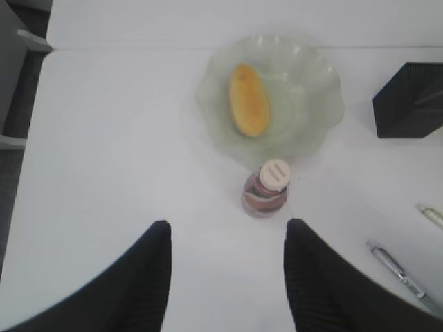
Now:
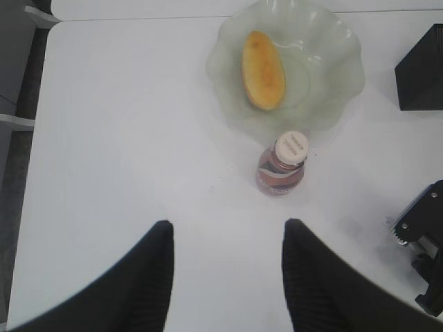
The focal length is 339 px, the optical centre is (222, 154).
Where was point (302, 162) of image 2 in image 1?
[285, 188]
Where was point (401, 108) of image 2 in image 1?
[379, 136]
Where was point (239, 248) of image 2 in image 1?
[225, 270]
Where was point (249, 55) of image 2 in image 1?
[236, 86]
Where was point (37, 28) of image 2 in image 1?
[28, 50]
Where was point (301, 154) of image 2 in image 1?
[283, 181]
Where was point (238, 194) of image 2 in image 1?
[225, 217]
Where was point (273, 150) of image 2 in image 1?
[257, 176]
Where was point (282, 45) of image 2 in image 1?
[267, 76]
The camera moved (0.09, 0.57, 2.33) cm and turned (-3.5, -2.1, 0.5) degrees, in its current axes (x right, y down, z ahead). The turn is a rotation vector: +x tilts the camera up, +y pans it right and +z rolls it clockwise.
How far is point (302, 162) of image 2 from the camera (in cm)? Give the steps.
In image 1: (285, 188)
Lens distortion: small
Corrected for the turn = (285, 188) rotated by (3.5, 2.1, -0.5) degrees = (298, 167)
Parallax in y = 167 - 162 = 5 px, too small to triangulate
Depth by eye ≈ 34.8 cm
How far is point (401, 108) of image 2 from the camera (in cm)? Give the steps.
In image 1: (379, 136)
Lens distortion: small
Corrected for the turn = (379, 136) rotated by (3.5, 2.1, -0.5) degrees = (395, 113)
Parallax in x = 395 - 401 = -6 px, too small to triangulate
Depth by eye ≈ 50.6 cm
